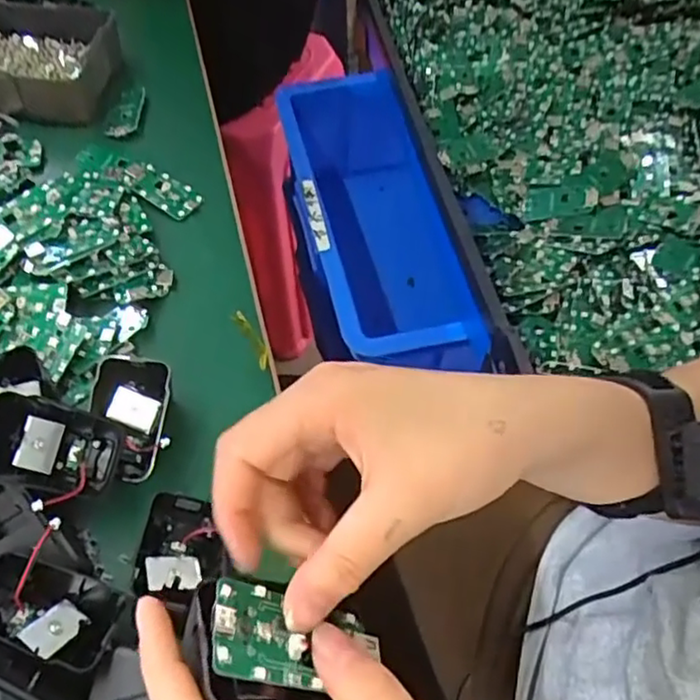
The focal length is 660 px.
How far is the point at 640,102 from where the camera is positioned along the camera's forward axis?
0.72m

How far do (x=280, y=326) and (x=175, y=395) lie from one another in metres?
0.85

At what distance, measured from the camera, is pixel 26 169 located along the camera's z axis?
499mm

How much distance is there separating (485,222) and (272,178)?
1.520ft

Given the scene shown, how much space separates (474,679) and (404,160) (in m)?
0.64

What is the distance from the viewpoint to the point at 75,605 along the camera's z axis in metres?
0.31

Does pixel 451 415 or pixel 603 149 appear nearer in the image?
pixel 451 415

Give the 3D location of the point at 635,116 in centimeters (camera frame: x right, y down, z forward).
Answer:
(29.1, -24.1, 70.8)

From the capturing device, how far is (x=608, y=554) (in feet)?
1.42

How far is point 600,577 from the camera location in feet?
1.40

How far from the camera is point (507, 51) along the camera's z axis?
0.73 metres

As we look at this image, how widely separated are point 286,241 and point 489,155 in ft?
1.57

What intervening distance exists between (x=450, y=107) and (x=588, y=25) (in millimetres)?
209

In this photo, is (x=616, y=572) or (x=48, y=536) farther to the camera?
(x=616, y=572)

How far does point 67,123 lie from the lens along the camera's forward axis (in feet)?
1.81

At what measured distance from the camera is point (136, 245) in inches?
18.01

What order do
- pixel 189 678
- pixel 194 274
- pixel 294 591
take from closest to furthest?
pixel 189 678 < pixel 294 591 < pixel 194 274

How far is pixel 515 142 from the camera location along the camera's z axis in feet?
2.30

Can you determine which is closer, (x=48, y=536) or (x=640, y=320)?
(x=48, y=536)

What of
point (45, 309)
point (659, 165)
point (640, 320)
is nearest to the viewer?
point (45, 309)

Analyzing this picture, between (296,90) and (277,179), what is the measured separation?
0.24m

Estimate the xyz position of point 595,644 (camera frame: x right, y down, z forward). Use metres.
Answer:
(0.140, 0.170, 0.394)

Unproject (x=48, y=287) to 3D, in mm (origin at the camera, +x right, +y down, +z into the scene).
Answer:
(-198, -41, 415)
